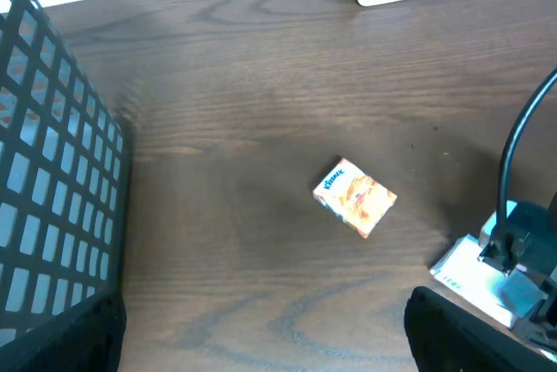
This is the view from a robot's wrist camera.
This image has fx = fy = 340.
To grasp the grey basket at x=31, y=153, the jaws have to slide left.
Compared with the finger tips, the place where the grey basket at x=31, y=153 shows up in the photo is higher.
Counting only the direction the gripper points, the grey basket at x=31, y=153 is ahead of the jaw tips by 6.0 in.
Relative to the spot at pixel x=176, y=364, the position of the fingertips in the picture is higher.
